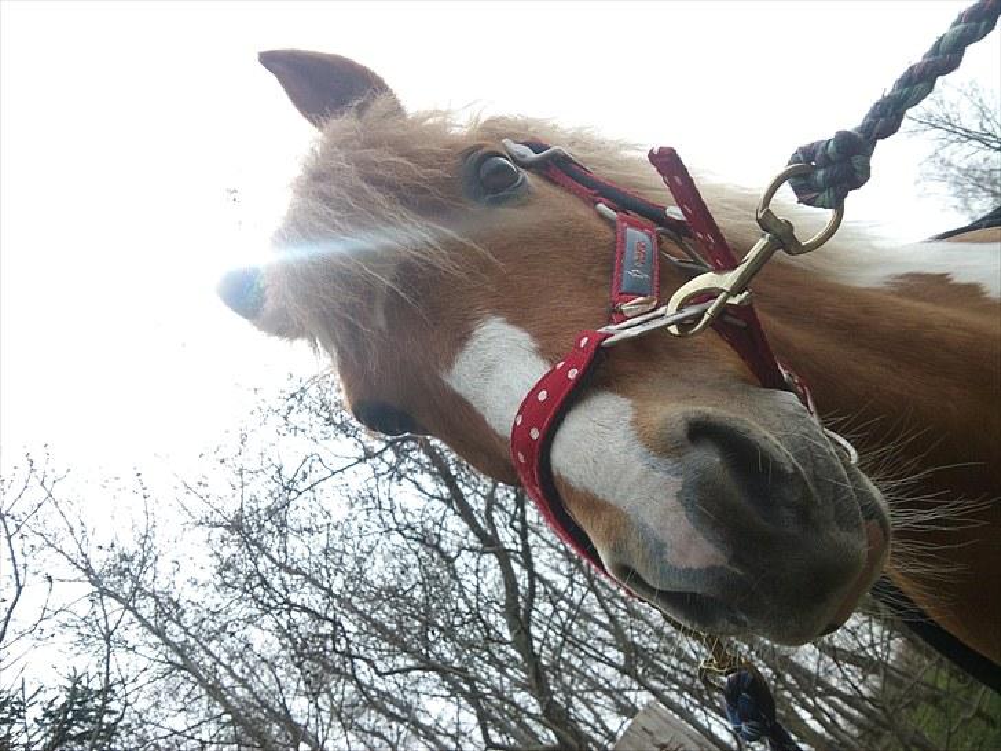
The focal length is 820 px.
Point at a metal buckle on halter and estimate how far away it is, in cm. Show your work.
Pixel: (751, 262)
Opposite edges: (673, 333), (814, 168)
Size in the image = sqrt((814 - 673)**2 + (333 - 168)**2) = 217 px
Real size ~ 10.1 cm
Distance from the camera = focal length * real size / size in the image = 820 * 10.1 / 217 = 38.2 cm
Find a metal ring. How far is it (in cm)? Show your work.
Pixel: (772, 194)
Opposite edges: (776, 176), (828, 240)
Size in the image = sqrt((828 - 776)**2 + (240 - 176)**2) = 82 px
Real size ~ 4.0 cm
Distance from the camera = focal length * real size / size in the image = 820 * 4.0 / 82 = 40.0 cm
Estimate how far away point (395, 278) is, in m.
0.48
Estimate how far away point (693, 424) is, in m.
0.35
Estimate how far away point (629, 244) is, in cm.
45.7
